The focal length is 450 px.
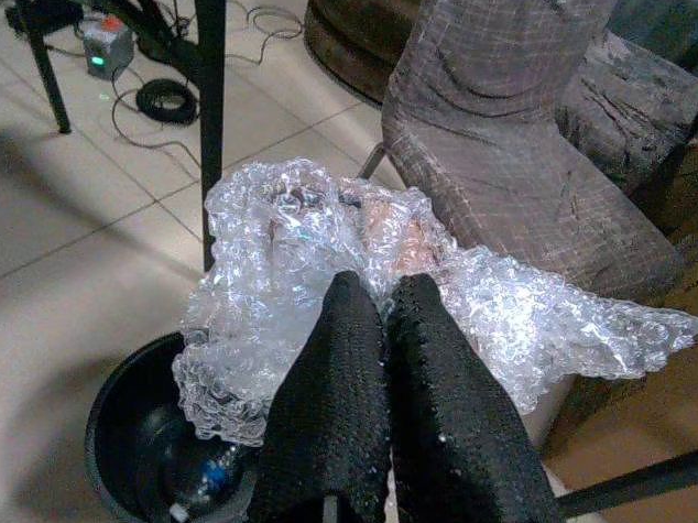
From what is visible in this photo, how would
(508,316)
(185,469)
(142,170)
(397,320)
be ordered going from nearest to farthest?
(397,320) < (508,316) < (185,469) < (142,170)

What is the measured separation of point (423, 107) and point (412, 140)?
7.2 cm

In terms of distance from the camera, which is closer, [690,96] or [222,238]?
[222,238]

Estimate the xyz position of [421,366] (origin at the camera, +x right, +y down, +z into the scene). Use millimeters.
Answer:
(11, 16, 67)

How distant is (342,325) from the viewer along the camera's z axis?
0.071m

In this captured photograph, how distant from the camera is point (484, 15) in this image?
0.705m

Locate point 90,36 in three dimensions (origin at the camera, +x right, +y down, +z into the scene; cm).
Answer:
(-67.0, -58.3, 113.9)

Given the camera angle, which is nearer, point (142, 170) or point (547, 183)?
point (547, 183)

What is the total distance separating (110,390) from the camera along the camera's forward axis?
0.527 metres

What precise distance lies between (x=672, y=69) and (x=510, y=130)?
864 millimetres

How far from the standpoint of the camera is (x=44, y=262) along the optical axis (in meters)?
0.855

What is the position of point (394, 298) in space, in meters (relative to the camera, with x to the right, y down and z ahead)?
(0.010, 0.008, 0.096)

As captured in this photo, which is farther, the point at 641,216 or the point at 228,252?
the point at 641,216

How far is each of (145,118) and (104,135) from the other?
0.120 meters

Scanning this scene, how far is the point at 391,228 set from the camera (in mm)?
112

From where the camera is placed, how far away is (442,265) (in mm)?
119

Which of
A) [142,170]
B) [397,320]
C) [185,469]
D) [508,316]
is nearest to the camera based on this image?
[397,320]

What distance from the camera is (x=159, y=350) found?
57.4 centimetres

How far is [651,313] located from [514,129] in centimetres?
80.8

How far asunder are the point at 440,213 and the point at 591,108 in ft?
1.894

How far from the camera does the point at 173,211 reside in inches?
39.26

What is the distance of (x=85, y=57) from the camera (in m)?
1.229

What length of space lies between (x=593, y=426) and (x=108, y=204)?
3.466 feet
